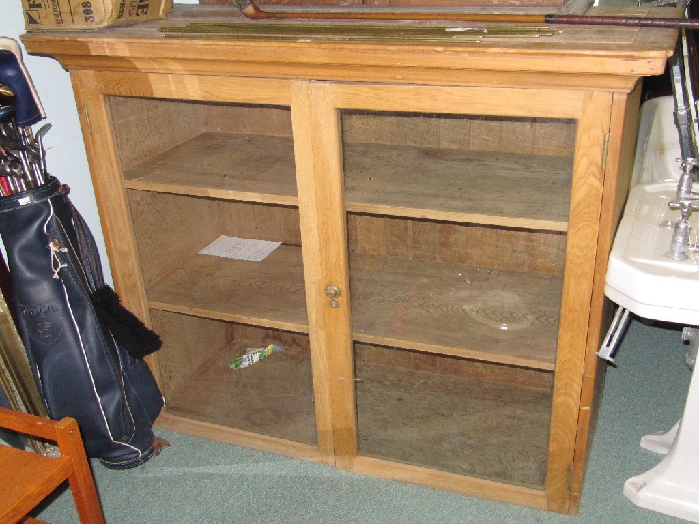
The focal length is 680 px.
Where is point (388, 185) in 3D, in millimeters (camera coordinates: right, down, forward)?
(87, -172, 1544)

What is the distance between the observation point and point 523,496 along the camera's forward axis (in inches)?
67.4

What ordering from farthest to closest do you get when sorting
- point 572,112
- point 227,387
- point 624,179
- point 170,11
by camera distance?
point 227,387
point 170,11
point 624,179
point 572,112

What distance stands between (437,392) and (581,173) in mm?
865

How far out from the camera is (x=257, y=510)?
175 centimetres

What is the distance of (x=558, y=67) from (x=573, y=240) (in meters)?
0.35

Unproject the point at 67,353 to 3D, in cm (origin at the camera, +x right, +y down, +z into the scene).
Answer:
(-69, 22, 167)

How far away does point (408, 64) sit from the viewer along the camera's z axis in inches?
50.1

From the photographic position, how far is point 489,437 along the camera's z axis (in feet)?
5.95

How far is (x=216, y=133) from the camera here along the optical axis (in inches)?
68.9

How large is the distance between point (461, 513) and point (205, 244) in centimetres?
106

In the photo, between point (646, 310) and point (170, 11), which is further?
point (170, 11)

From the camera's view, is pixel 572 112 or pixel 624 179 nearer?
pixel 572 112

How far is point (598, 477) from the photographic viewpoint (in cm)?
180

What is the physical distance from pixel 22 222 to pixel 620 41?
131 cm

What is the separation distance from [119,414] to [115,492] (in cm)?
23

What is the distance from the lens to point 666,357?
227 centimetres

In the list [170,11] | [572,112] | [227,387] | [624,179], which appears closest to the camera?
[572,112]

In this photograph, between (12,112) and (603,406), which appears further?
(603,406)

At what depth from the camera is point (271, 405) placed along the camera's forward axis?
205 centimetres

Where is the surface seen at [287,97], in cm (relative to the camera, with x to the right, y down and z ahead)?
(-13, -35, 144)

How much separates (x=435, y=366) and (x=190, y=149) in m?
0.90

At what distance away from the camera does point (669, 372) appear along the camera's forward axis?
2205 mm
